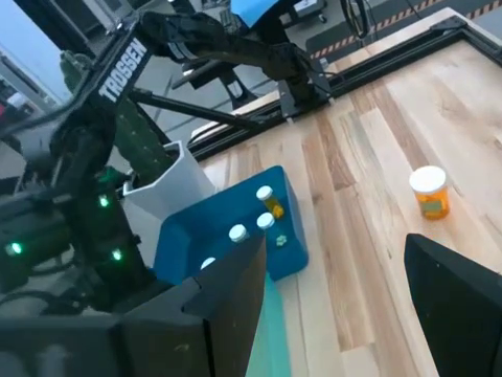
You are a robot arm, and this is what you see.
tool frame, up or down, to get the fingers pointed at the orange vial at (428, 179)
Down.
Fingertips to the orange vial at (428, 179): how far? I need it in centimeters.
36.0 centimetres.
